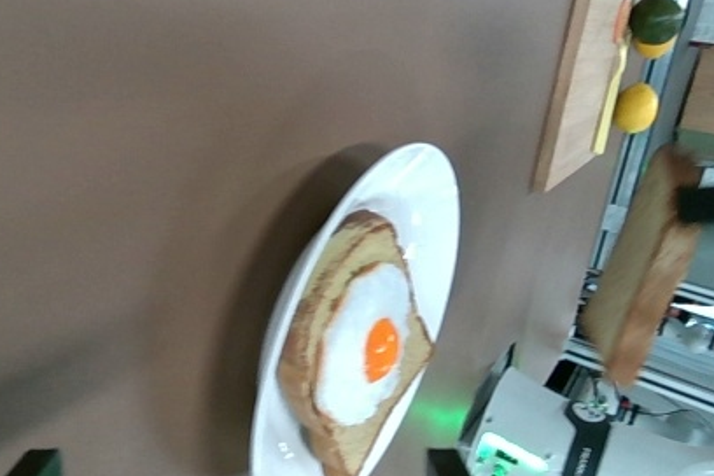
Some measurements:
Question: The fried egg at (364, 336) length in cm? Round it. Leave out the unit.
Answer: 9

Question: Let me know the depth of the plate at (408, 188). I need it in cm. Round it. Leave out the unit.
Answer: 38

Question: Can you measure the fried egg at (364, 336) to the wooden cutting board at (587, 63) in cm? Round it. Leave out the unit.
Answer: 56

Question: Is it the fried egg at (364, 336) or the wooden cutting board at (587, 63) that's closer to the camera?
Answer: fried egg

